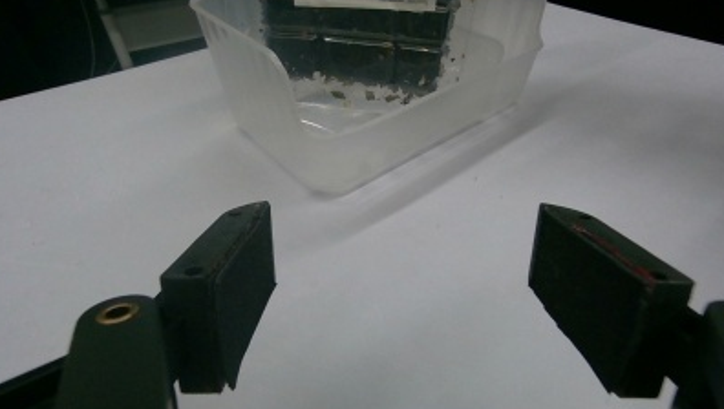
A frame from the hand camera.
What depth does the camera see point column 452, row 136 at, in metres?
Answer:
about 0.298 metres
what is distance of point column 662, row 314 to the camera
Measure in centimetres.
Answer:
about 6.6 centimetres
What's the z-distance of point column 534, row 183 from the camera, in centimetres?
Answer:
about 26.6 centimetres
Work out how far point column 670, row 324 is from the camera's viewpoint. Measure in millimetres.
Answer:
about 67 millimetres
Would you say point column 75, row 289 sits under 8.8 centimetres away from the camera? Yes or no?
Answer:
no
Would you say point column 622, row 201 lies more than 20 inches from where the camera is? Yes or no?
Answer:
no
